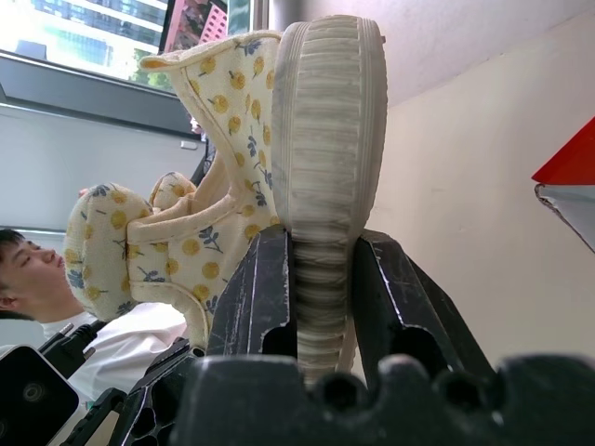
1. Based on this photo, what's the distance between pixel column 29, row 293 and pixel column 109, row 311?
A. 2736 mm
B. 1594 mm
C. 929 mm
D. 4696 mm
C
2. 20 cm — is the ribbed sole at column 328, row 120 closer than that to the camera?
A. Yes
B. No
A
